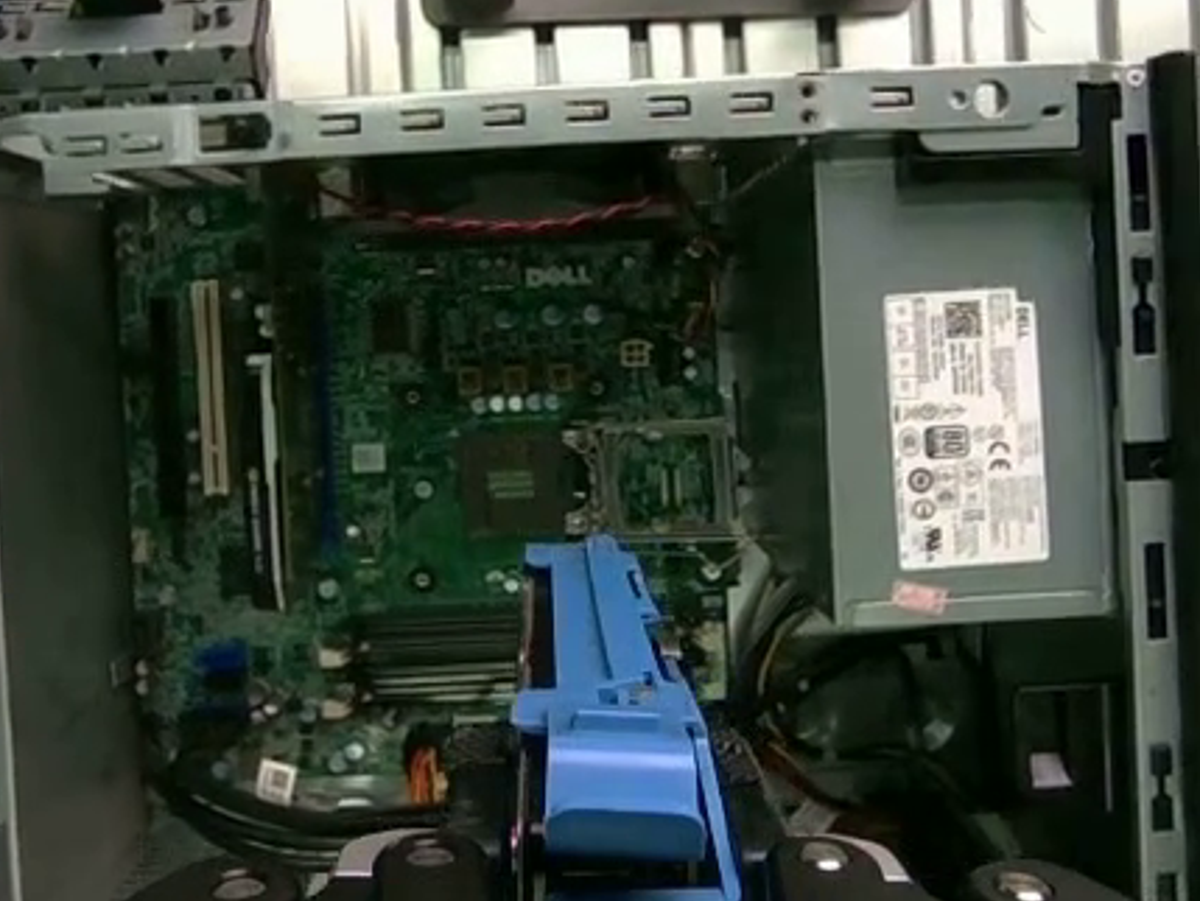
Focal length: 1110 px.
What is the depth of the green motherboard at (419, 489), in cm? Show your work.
True span ≈ 24.4 cm
Opposite edges: (131, 504), (735, 473)
Apparent span = √((735 - 131)² + (504 - 473)²) = 605 px
Distance = focal length · true span / apparent span = 1110 · 24.4 / 605 = 44.8 cm
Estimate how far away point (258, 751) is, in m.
0.446
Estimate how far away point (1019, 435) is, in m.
0.309
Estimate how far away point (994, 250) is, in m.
0.309
